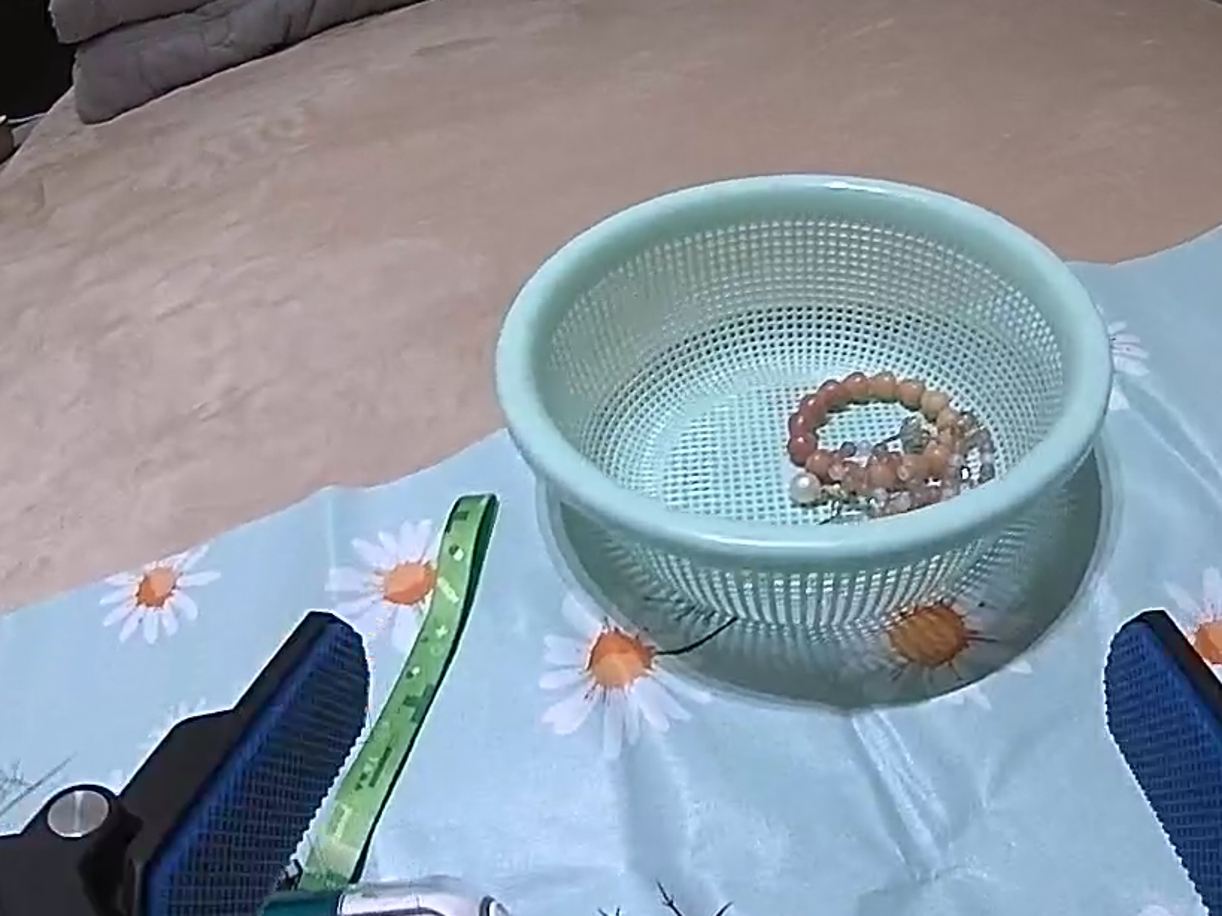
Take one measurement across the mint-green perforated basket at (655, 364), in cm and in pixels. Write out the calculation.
True span ≈ 19.1 cm
Opposite edges: (500, 403), (1106, 403)
Apparent span = 1106 − 500 = 606 px
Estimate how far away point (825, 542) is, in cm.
23.5
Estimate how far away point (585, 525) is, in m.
0.331
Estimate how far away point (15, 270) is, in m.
0.674
